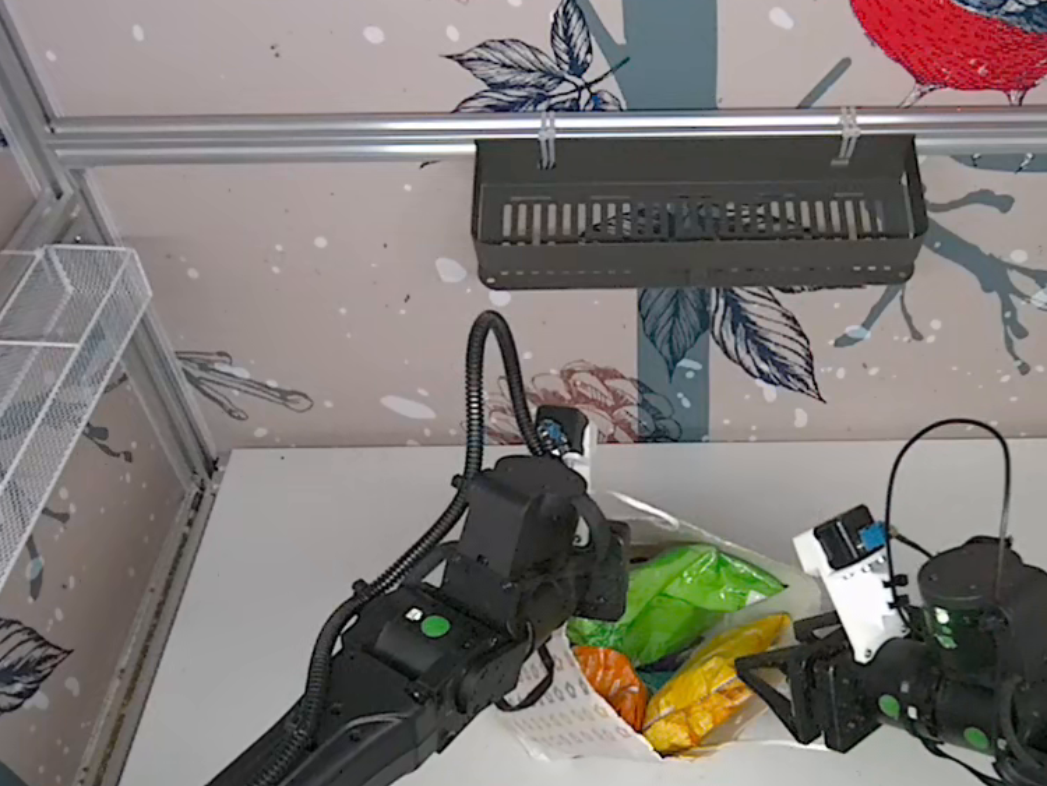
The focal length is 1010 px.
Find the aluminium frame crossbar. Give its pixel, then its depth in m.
(841, 136), 0.915 m
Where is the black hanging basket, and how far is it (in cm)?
(543, 219), 95.0 cm
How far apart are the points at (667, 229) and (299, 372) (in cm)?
45.9
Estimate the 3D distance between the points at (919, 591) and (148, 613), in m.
0.92
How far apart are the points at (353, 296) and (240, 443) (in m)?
0.27
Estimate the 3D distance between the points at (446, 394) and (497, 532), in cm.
67.6
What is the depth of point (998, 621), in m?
0.53
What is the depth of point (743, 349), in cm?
117.3
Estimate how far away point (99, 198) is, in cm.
100.4
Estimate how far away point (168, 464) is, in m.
1.23
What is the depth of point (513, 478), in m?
0.59
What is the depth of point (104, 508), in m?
1.08
